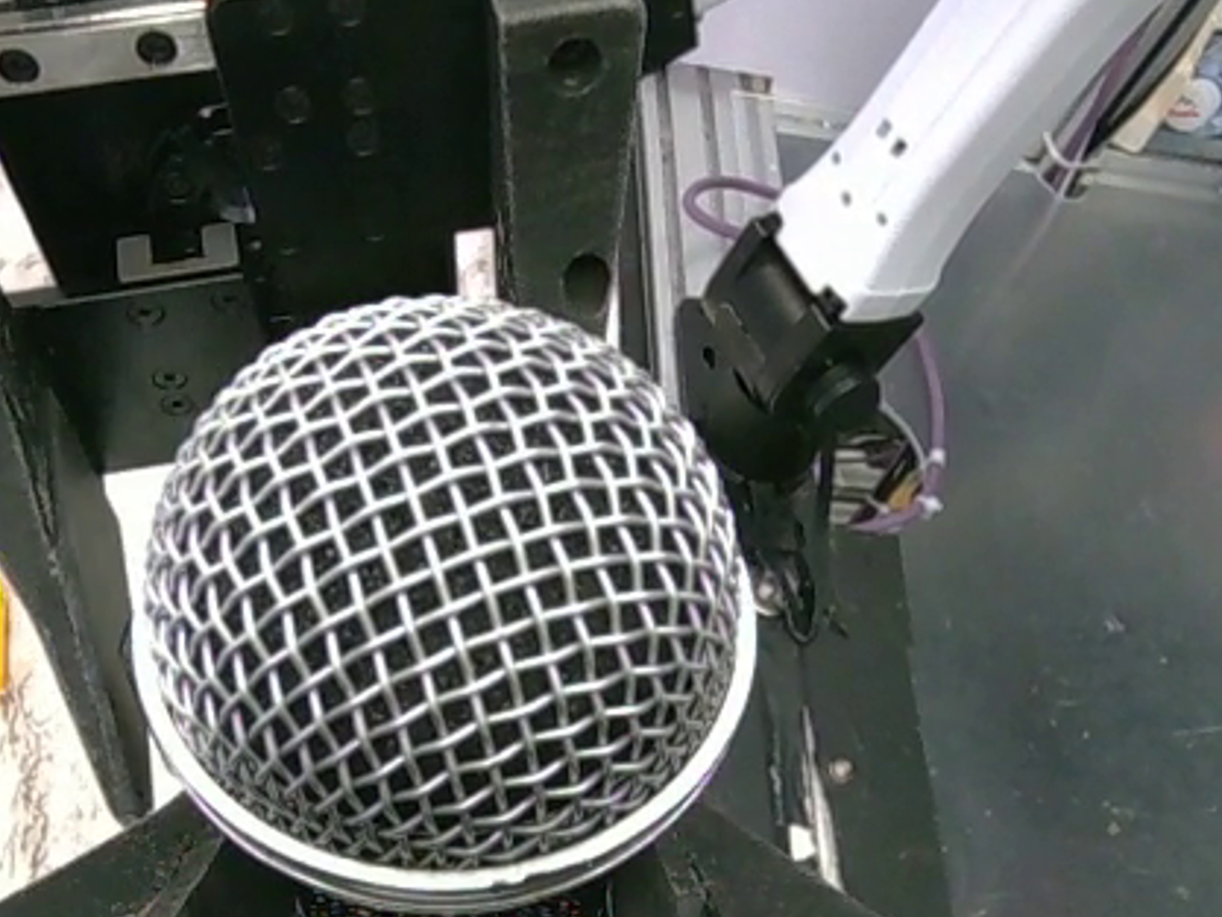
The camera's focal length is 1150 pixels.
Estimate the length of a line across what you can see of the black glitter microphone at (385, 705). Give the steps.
Actual size ~ 5.0 cm
Endpoints: (148, 590), (655, 836)
Size in the image = sqrt((655 - 148)**2 + (836 - 590)**2) = 564 px
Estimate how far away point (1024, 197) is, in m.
0.765
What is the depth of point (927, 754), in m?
0.560
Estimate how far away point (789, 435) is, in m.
0.556
